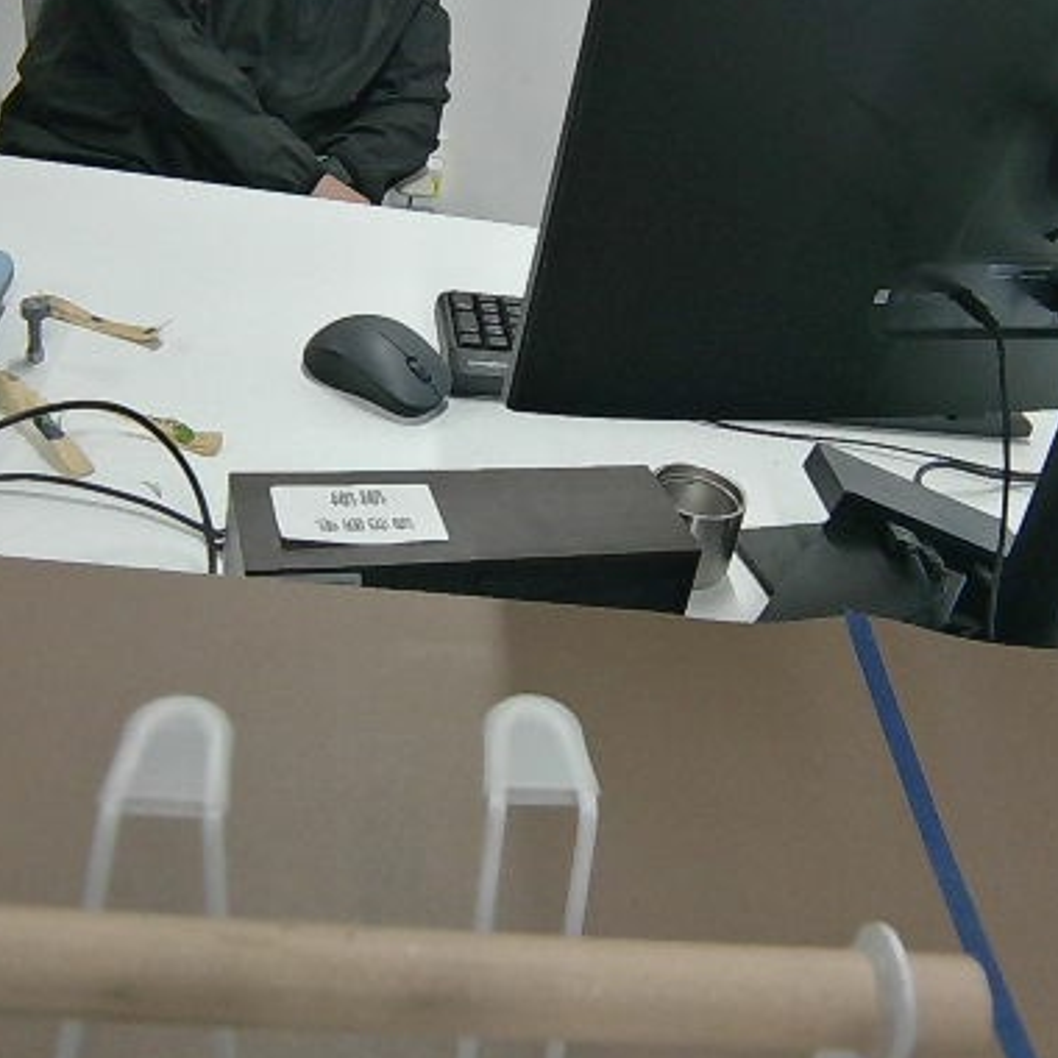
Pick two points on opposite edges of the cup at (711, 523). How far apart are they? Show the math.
Actual size ≈ 6.2 cm
Edge pixels: (692, 465), (726, 565)
Size in pixels = √((726 − 692)² + (565 − 465)²) = 106 px
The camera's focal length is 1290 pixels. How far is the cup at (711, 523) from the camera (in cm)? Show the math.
Distance = focal length × actual size ÷ size in pixels = 1290 × 6.2 ÷ 106 = 75.5 cm
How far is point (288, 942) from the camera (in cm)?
17.8
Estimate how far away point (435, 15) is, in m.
1.72
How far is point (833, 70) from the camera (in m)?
0.54
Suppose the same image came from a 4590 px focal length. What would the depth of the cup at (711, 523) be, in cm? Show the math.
Distance = focal length × actual size ÷ size in pixels = 4590 × 6.2 ÷ 106 = 268.5 cm
